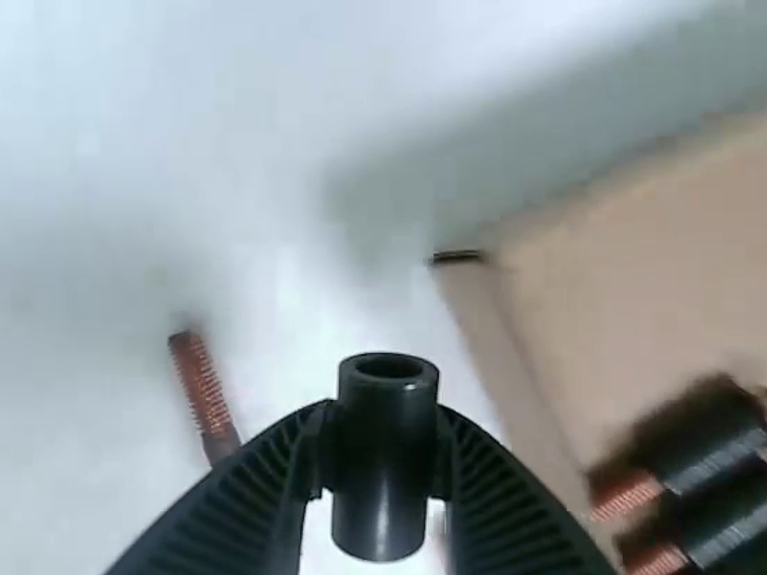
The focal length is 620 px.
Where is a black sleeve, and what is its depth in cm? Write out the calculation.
Location: (386, 479)
Edge pixels: (365, 561), (391, 352)
Apparent size = √((391 − 365)² + (561 − 352)²) = 211 px
Actual size ≈ 4.4 cm
Depth = focal length × actual size / apparent size = 620 × 4.4 / 211 = 12.9 cm
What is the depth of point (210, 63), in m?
0.159
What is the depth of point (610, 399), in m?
0.191
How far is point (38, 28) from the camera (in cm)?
15.0
